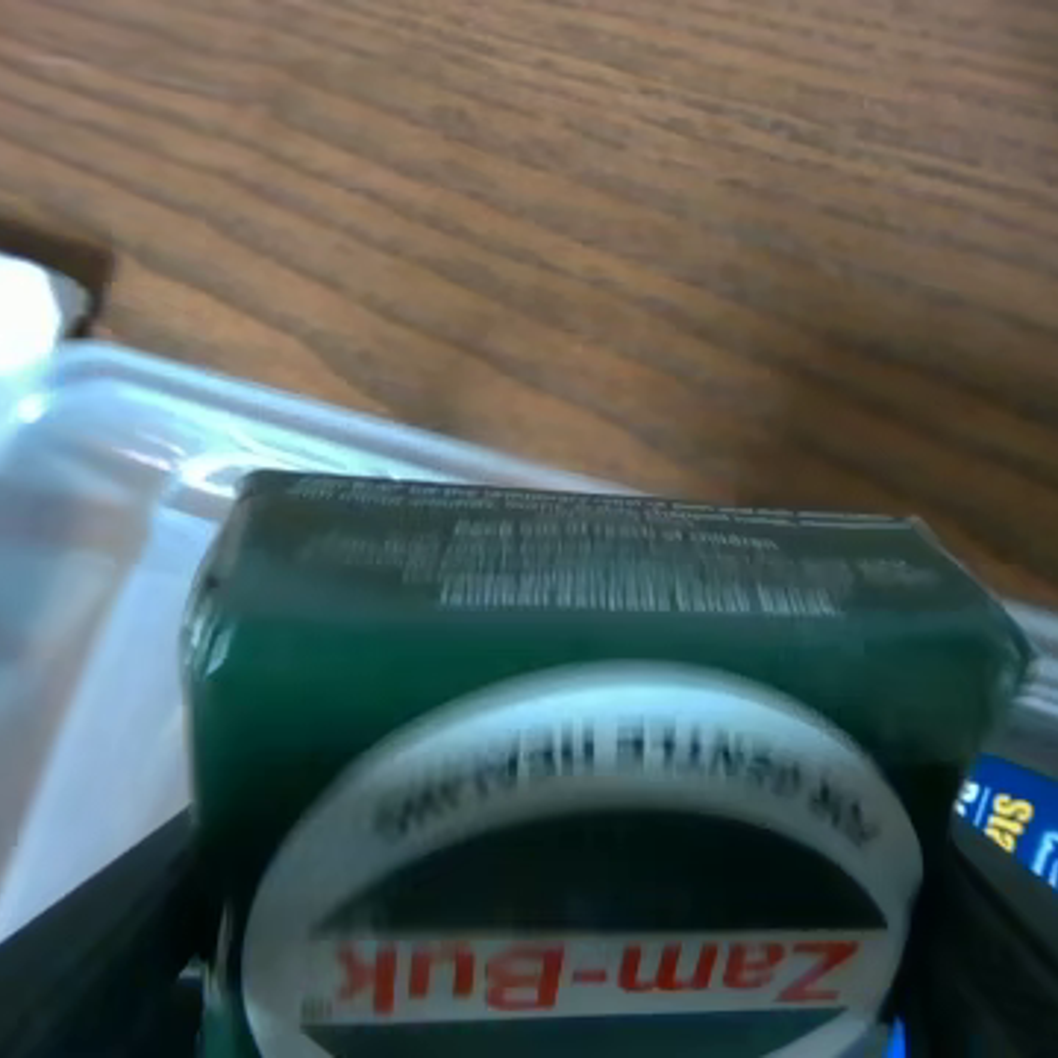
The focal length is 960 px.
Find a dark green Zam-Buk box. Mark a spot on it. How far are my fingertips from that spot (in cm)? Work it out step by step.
Where the fingertips would meet: at (571, 875), depth ≈ 9.5 cm
Dark green Zam-Buk box: at (592, 721), depth ≈ 6.9 cm
Forward = object depth − fingertip depth = 6.9 − 9.5 = -2.6 cm
Right of the fingertips ≈ 0.2 cm
Down from the fingertips ≈ -2.1 cm
Total distance = √(forward² + right² + down²) = √((-2.6)² + 0.2² + (-2.1)²) = 3.3 cm
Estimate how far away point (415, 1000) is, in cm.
7.7
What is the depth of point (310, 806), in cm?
7.1
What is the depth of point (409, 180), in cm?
23.1
